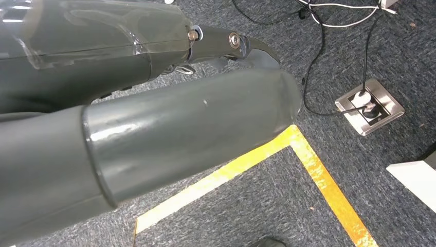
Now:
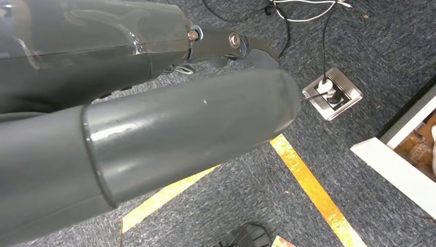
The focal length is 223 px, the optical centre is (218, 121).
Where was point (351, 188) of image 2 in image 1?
[385, 211]
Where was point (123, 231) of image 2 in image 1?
[137, 231]
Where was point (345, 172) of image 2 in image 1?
[379, 193]
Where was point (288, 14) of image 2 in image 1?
[324, 19]
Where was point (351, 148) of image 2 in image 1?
[388, 168]
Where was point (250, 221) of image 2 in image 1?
[269, 235]
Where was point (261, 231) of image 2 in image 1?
[282, 246]
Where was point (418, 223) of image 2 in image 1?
out of view
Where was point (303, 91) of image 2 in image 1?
[336, 102]
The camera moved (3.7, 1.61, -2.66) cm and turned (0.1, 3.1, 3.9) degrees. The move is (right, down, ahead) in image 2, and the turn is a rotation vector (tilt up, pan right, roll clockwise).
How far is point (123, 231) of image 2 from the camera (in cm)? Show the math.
Match in image 1: (137, 231)
Lens distortion: small
Corrected for the turn = (137, 231) rotated by (-0.1, -3.1, -3.9) degrees = (131, 240)
Disparity in y = 240 - 231 = 9 px, too small to triangulate
Estimated depth ≈ 74.7 cm
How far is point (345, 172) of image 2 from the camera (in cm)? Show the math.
Match in image 1: (379, 193)
Lens distortion: small
Corrected for the turn = (379, 193) rotated by (-0.1, -3.1, -3.9) degrees = (366, 180)
Disparity in x = 366 - 345 = 21 px
Pixels from centre = 366 - 218 = 148 px
Depth = (focal length · move right - pixels from centre · move ahead) / disparity = (223 · 3.7 - 148 · (-2.66)) / 21 = (825.1 - (-393.68)) / 21 = 1218.78 / 21 = 58.0 cm
